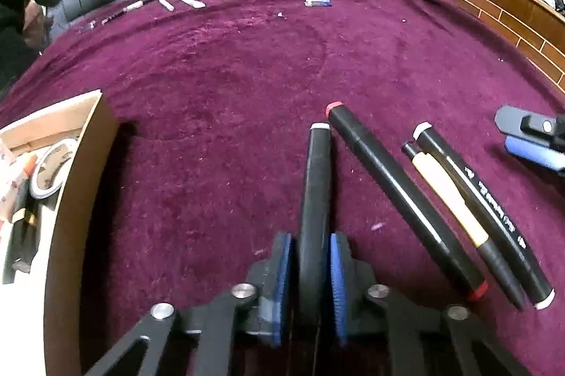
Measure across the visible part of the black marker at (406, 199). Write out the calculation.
Physical span ≈ 1.6 cm
Endpoints: (395, 208), (419, 190)
Span in pixels = √((419 - 395)² + (208 - 190)²) = 30 px
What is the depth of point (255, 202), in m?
0.14
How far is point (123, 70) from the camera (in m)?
0.23
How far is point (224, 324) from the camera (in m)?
0.06
